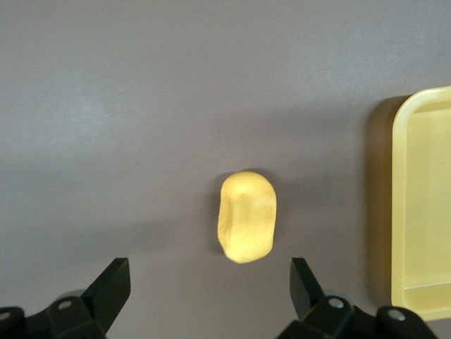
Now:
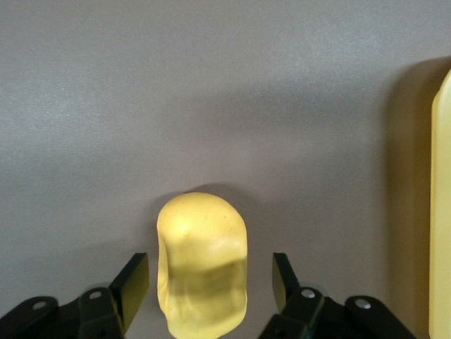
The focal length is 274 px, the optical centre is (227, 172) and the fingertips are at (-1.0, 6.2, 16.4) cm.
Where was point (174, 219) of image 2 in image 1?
[235, 185]
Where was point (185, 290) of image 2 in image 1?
[240, 226]
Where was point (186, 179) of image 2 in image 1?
[238, 164]
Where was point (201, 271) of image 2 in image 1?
[250, 216]
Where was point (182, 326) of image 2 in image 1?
[236, 248]
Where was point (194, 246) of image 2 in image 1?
[246, 200]
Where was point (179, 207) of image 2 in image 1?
[238, 178]
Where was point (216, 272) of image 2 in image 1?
[258, 217]
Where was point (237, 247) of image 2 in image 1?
[271, 203]
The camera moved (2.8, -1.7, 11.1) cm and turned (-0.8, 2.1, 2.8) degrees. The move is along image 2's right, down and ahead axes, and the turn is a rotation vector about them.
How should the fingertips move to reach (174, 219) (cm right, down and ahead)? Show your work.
Same point in image 1: (235, 185)
Lens distortion: small
Corrected for the turn = (235, 185) rotated by (0.8, -2.1, -2.8) degrees = (225, 181)
Shift in x = 225 - 174 = 51 px
Pixels from centre = 225 - 227 = -2 px
Depth = (focal length * move right - pixels from centre * move ahead) / shift = (274 * 2.8 - (-2) * 11.1) / 51 = (767.2 - (-22.2)) / 51 = 789.4 / 51 = 15.5 cm
Right of the camera = (x - centre x) * depth / focal length = (174 - 227) * 15.5 / 274 = -3.0 cm
Down from the camera = (y - centre y) * depth / focal length = (219 - 172) * 15.5 / 274 = 2.7 cm
Offset = (right, down, depth) - fingertips = (-3.0, 2.7, 15.5) - (-1.0, 6.2, 16.4) = (-2.0, -3.5, -0.9) cm
Between the fingers? no
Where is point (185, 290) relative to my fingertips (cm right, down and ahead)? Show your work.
Same point in image 1: (240, 226)
Lens distortion: small
Corrected for the turn = (240, 226) rotated by (0.8, -2.1, -2.8) degrees = (232, 222)
Shift in y = 222 - 290 = -68 px
Pixels from centre = 222 - 172 = 50 px
Depth = (focal length * move down - pixels from centre * move ahead) / shift = (274 * (-1.7) - 50 * 11.1) / (-68) = (-465.8 - 555) / (-68) = -1020.8 / (-68) = 15.0 cm
Right of the camera = (x - centre x) * depth / focal length = (185 - 227) * 15.0 / 274 = -2.3 cm
Down from the camera = (y - centre y) * depth / focal length = (290 - 172) * 15.0 / 274 = 6.5 cm
Offset = (right, down, depth) - fingertips = (-2.3, 6.5, 15.0) - (-1.0, 6.2, 16.4) = (-1.3, 0.3, -1.4) cm
Between the fingers? yes
